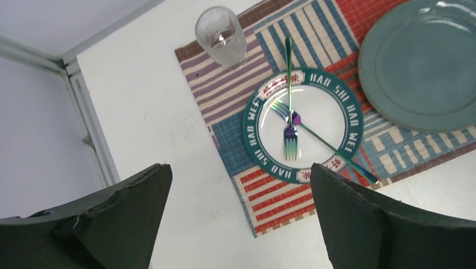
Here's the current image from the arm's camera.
Q1. Figure out whether the placemat @ (280, 196) lies left or right of the hand.
A1. My answer: right.

Q2. Along the approach vector, what's the offset from the TCP to the placemat @ (280, 196)?
A2. About 0.114 metres, forward only.

